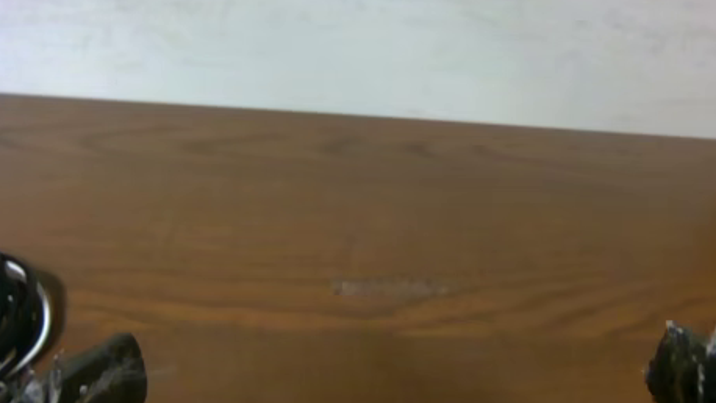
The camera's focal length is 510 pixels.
is the surface at (419, 339) further away than 700 mm from cam
Yes or no? no
Compare the surface at (349, 171) with the surface at (701, 360): which one is closer to the camera? Reply in plain English. The surface at (701, 360) is closest.
How far from the camera would you say the surface at (327, 327) is? Reply in plain English. Depth: 327 mm.
